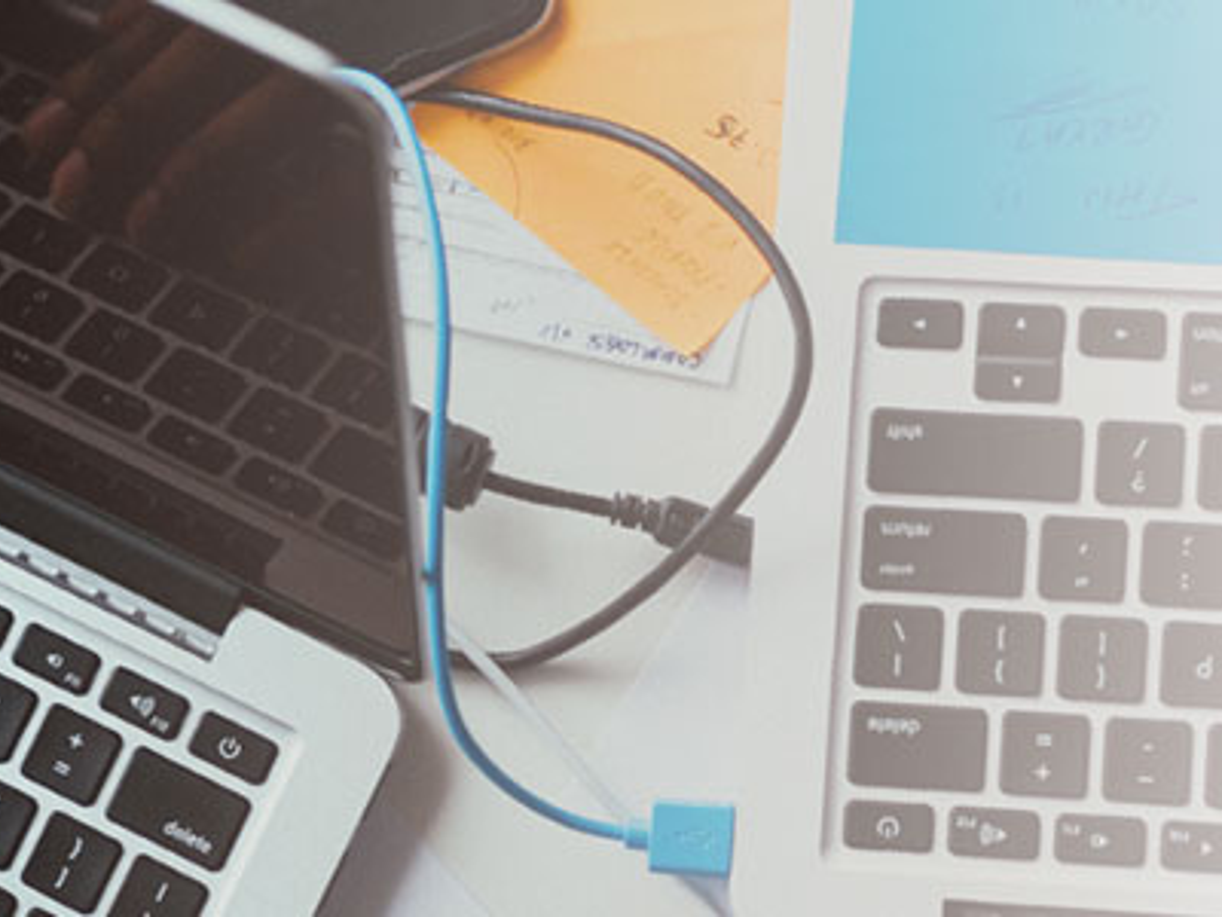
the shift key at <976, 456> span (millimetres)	40
